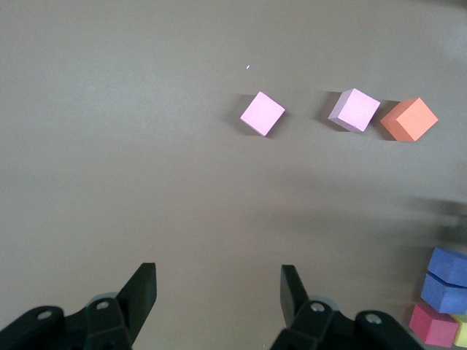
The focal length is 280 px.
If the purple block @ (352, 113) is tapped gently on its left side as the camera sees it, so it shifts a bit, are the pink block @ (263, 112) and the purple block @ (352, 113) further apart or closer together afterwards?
Further apart.
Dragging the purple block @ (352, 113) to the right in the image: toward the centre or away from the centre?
Away from the centre.
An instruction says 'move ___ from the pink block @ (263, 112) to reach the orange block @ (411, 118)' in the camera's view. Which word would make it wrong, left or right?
Left.
